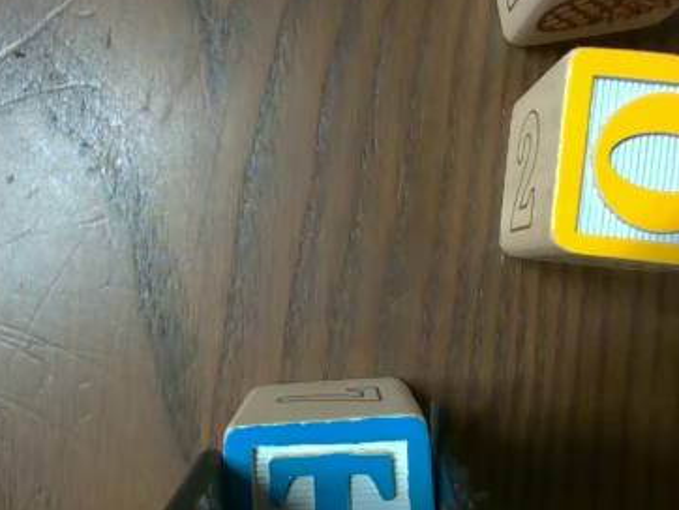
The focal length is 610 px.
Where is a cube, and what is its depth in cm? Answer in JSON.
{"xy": [642, 128], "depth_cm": 8.5}
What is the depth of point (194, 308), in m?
0.119
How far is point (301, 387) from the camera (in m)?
0.113
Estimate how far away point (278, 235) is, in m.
0.118
